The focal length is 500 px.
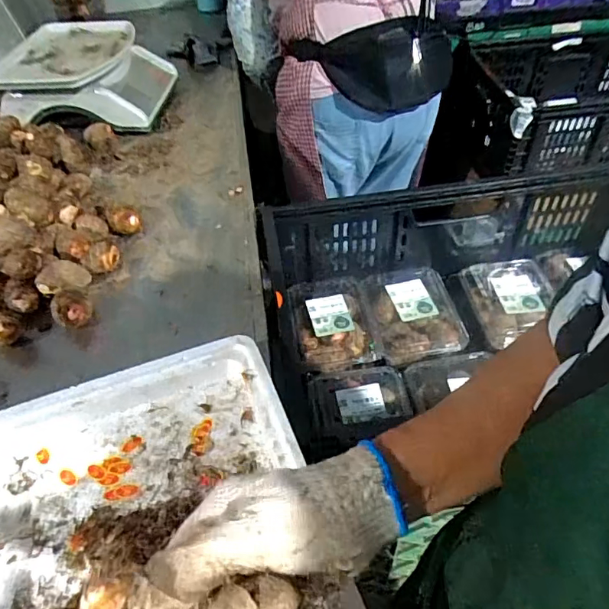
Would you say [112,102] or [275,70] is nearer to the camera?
[112,102]

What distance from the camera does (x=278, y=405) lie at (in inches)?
18.63

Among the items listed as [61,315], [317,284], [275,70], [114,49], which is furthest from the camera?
[275,70]

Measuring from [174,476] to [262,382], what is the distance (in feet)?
0.398

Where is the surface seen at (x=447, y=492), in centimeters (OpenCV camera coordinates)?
(8.7, 11.5, 30.4)

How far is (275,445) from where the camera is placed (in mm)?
457

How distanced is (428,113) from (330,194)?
25.2 centimetres

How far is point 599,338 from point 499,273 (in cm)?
63.3

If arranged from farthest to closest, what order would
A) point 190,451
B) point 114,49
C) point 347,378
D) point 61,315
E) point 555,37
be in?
point 555,37, point 114,49, point 347,378, point 61,315, point 190,451

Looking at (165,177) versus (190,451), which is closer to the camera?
(190,451)

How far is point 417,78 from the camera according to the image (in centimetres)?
92.3

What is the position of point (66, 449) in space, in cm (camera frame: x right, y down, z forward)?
(-23.6, 14.4, 48.4)

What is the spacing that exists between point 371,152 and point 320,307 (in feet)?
1.338

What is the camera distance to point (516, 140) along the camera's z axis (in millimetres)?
1055

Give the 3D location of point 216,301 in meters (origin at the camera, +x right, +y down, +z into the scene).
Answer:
(-0.114, -0.003, 0.642)

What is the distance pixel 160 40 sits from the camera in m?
1.216

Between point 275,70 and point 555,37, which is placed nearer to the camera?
point 275,70

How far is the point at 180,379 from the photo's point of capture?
518mm

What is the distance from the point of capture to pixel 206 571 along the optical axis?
0.239 metres

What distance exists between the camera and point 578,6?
1200mm

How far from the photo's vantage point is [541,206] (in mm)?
798

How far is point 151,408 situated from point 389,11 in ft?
2.601

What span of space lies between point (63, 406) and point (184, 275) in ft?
0.803
